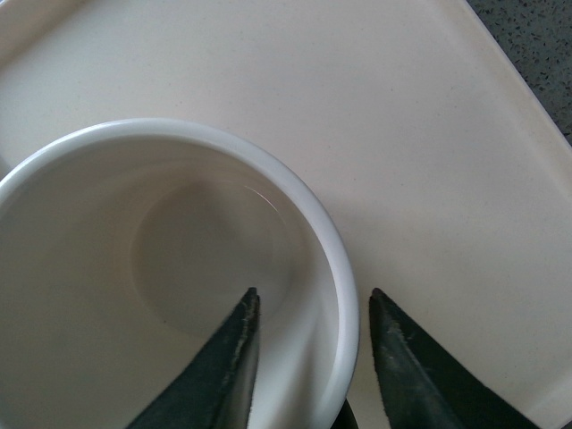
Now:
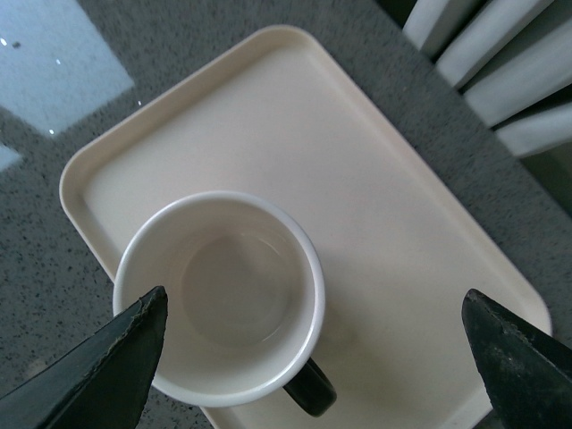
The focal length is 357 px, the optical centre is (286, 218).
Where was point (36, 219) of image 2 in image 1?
out of view
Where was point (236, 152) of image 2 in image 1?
[207, 47]
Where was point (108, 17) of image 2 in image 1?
out of view
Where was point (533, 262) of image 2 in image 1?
out of view
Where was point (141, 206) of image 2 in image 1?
[65, 137]
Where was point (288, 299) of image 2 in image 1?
[289, 275]
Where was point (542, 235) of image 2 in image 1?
out of view
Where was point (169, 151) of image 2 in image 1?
[100, 45]
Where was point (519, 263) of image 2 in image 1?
out of view
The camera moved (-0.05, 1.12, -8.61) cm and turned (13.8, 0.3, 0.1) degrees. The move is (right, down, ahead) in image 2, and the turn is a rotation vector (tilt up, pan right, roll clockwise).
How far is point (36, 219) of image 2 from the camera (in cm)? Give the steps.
Same point in image 1: out of view, so can't triangulate
Estimated depth ≈ 25.0 cm
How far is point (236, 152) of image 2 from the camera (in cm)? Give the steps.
Same point in image 1: (207, 47)
Lens distortion: small
Without the rotation = (207, 47) rotated by (-13.8, -0.3, -0.1) degrees = (211, 143)
Disparity in x = 211 - 236 = -25 px
Pixels from centre = 211 - 286 = -75 px
Depth = (focal length * move right - pixels from centre * move ahead) / disparity = (357 * (-0.05) - (-75) * (-8.61)) / (-25) = (-17.85 - 645.75) / (-25) = -663.6 / (-25) = 26.5 cm
